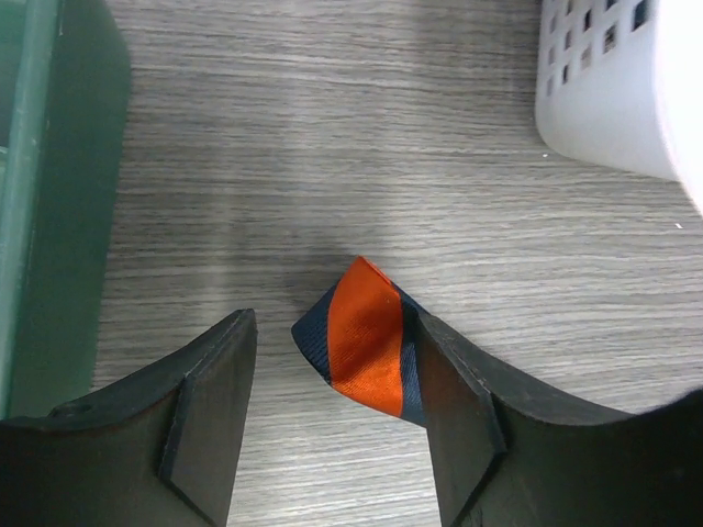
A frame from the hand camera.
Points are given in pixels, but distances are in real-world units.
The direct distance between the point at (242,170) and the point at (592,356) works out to 0.159 m.
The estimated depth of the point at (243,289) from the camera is 0.168 m.
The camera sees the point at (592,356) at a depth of 0.199 m.
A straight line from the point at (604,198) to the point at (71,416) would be 0.197 m long.
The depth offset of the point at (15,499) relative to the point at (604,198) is -0.148 m.
